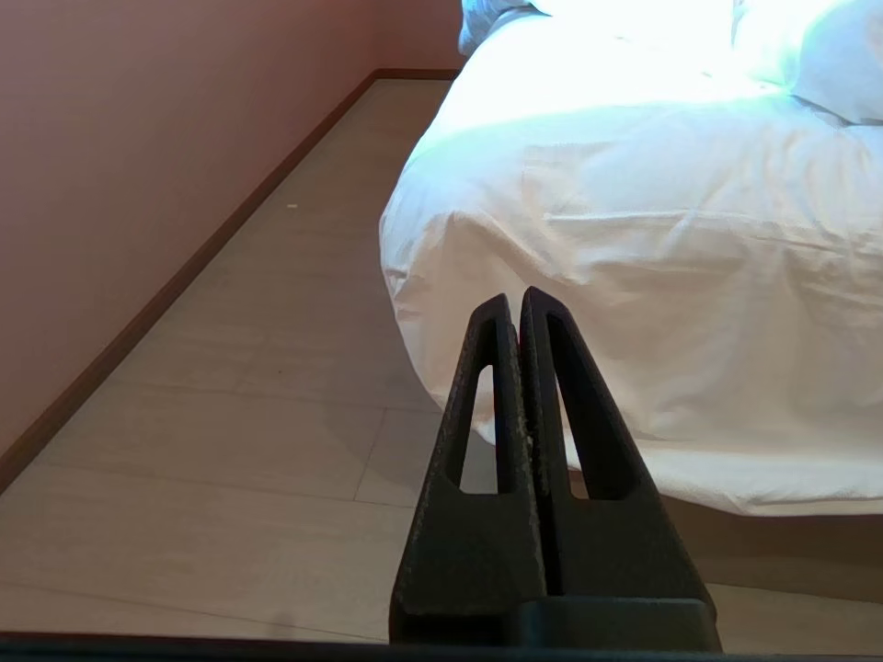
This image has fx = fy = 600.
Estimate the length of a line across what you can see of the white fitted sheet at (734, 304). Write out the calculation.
Physical size ≈ 37.2 cm
Opposite edges: (677, 497), (796, 101)
Size in pixels = √((796 − 677)² + (497 − 101)²) = 413 px
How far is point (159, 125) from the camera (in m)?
1.160
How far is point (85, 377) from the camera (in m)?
1.021
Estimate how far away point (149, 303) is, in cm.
117.1
